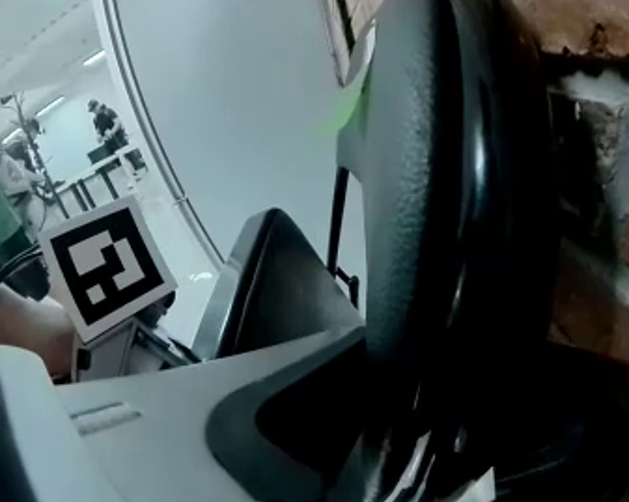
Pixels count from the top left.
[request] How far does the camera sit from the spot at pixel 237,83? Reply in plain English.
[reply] In camera coordinates, the spot at pixel 237,83 has a depth of 624 mm.
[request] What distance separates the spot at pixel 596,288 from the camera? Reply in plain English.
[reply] The depth at the spot at pixel 596,288 is 69 mm.
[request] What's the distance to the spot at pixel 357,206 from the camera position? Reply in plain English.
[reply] The spot at pixel 357,206 has a depth from the camera of 805 mm.
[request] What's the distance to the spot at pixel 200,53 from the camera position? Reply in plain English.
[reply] The picture puts the spot at pixel 200,53 at a depth of 587 mm.
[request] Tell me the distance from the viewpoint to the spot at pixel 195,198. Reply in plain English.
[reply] The spot at pixel 195,198 is at a depth of 805 mm.
